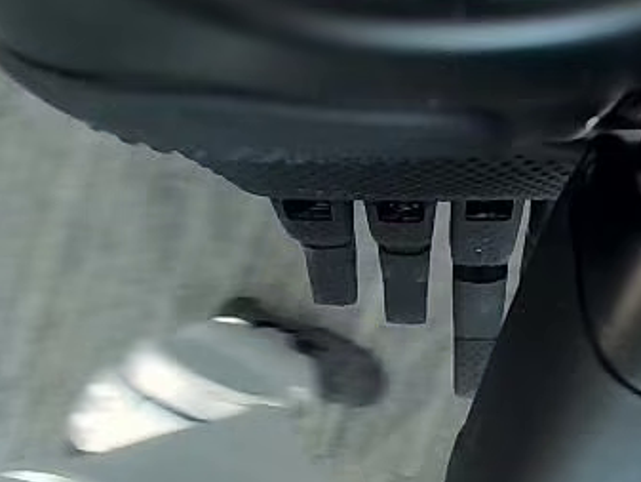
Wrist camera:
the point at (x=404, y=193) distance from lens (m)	0.096
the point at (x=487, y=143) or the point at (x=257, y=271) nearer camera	point at (x=487, y=143)
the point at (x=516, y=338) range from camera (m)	0.065
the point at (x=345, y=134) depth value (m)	0.064
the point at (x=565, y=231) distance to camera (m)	0.058
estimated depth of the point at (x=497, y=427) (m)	0.068
